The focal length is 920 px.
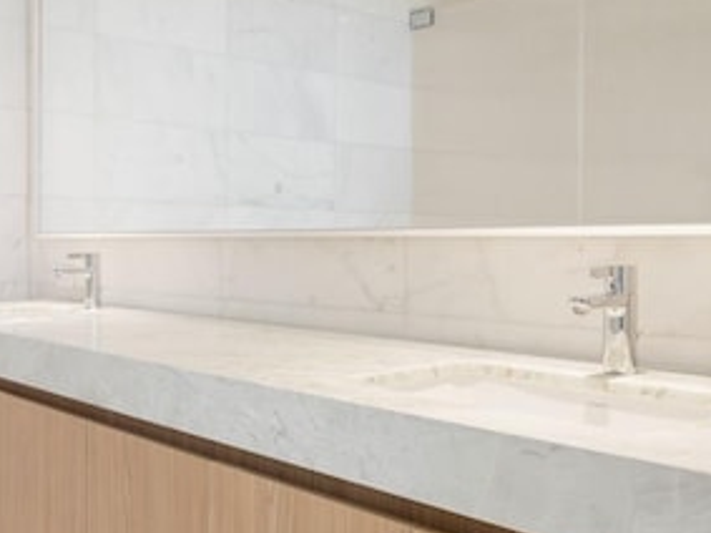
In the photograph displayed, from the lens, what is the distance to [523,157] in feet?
5.66

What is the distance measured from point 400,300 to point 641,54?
0.70m

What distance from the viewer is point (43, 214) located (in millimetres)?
2923

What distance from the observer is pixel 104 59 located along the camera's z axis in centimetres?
272

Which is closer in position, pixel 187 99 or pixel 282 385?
pixel 282 385

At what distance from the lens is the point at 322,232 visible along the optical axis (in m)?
2.13

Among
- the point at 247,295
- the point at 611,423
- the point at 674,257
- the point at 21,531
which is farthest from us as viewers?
the point at 247,295

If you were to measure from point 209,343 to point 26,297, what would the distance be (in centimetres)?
144

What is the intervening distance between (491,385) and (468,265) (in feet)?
1.13

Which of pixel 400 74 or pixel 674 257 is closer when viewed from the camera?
pixel 674 257

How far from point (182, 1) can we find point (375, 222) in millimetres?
947

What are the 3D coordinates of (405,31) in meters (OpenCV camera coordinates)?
(0.10, -0.48, 1.89)

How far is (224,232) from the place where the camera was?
2.37 meters

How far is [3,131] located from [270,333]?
1.45m

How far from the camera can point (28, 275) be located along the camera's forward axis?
3024 mm

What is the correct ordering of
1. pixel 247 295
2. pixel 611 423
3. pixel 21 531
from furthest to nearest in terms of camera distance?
pixel 247 295 → pixel 21 531 → pixel 611 423

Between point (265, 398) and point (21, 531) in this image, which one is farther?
point (21, 531)

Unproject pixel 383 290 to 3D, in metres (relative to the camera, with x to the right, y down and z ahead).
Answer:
(0.05, 0.05, 2.04)

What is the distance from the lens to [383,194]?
1967mm

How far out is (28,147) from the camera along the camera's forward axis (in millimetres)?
2990

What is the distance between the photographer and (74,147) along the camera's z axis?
9.24ft

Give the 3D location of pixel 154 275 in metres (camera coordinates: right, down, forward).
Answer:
(-0.59, 0.03, 2.64)

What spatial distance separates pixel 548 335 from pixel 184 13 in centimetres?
136
